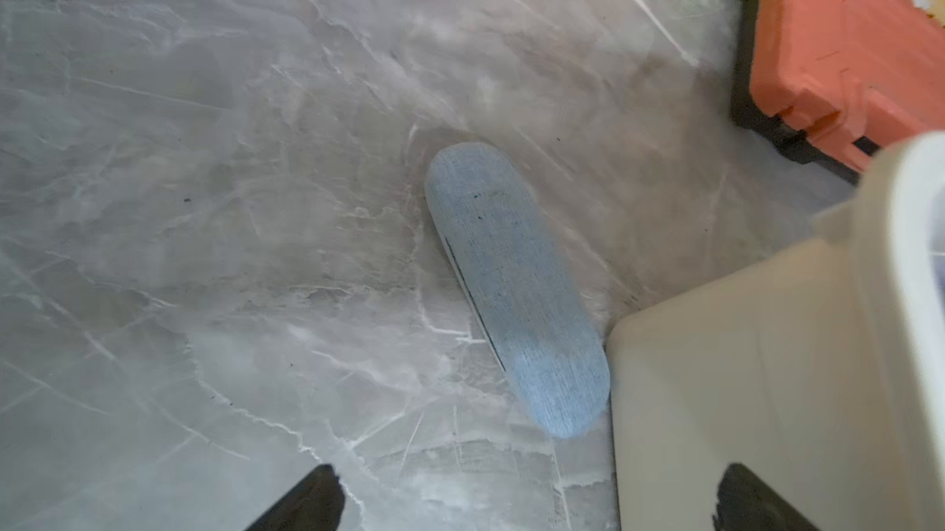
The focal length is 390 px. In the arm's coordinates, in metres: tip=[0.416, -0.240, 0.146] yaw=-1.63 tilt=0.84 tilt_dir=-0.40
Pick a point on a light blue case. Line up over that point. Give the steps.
Light blue case: at (516, 283)
Where the gripper would land: (445, 440)
Gap right in the picture ≈ 0.027 m
Gap up in the picture ≈ 0.074 m
Picture right, in the arm's axes = (cos(yaw), sin(yaw)) = (cos(-1.63), sin(-1.63)) = (-0.059, -0.998)
Picture up, in the arm's axes = (-sin(yaw), cos(yaw)) = (0.998, -0.059)
Move = gap right × picture right + gap up × picture up = 0.027 × (-0.059, -0.998) + 0.074 × (0.998, -0.059) = (0.072, -0.031) m
Target = tip + move = (0.416, -0.240) + (0.072, -0.031) = (0.488, -0.271) m
Distance to move = √(0.072² + (-0.031)²) = 0.078 m
Lined up before the move (within 0.02 m)? 0.078 ≥ 0.02, so no
